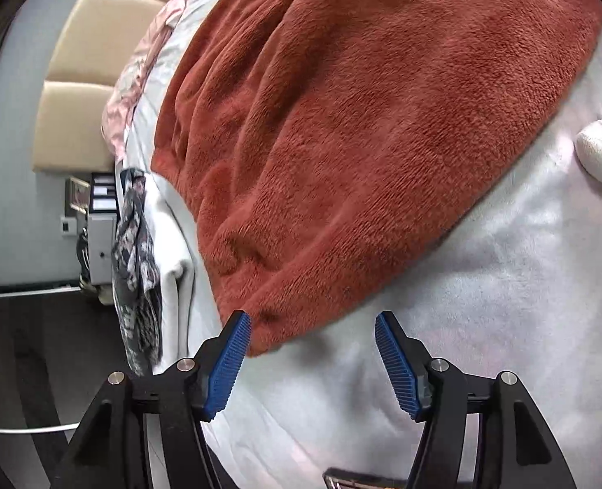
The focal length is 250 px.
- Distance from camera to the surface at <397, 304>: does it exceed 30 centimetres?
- nope
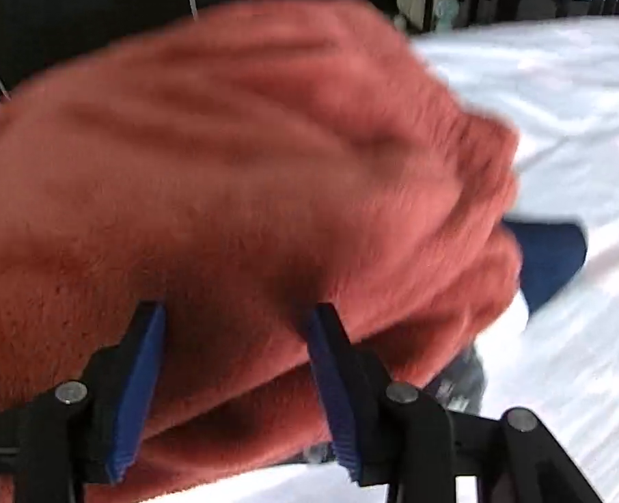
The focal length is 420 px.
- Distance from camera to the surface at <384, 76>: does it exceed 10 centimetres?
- yep
